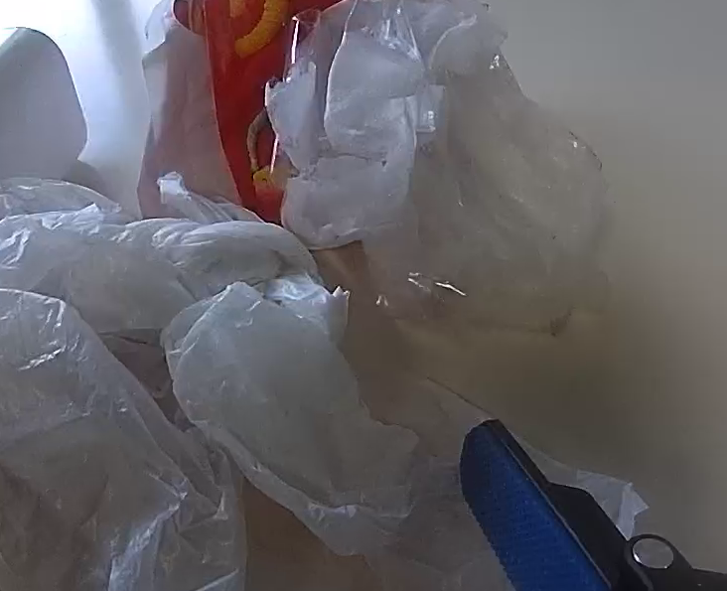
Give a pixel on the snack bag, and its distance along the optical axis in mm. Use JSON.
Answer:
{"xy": [261, 49], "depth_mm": 143}

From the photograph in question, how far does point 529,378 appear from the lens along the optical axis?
0.506 feet

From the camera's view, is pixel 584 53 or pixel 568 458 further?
pixel 584 53

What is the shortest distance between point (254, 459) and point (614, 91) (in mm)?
221

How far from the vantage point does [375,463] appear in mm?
104

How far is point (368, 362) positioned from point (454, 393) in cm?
2.3

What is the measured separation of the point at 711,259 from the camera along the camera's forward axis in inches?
7.18

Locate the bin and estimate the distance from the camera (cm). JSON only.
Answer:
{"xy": [13, 98], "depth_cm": 15.2}

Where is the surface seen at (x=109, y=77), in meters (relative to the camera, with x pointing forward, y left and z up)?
(0.239, 0.108, 0.096)

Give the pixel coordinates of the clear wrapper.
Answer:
(430, 148)

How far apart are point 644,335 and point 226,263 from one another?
12.1 cm

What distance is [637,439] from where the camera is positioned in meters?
0.145

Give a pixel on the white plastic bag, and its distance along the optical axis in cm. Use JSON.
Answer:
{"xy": [122, 426], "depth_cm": 9.2}

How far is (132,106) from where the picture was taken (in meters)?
0.224

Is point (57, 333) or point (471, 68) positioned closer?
point (57, 333)

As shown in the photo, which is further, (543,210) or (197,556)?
(543,210)

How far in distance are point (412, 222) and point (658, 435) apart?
8.7 centimetres

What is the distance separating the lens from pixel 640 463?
141mm

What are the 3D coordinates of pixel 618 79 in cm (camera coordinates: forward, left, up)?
(24.4, -11.7, 9.1)

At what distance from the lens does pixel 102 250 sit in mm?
105

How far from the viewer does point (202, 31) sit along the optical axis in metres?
0.141
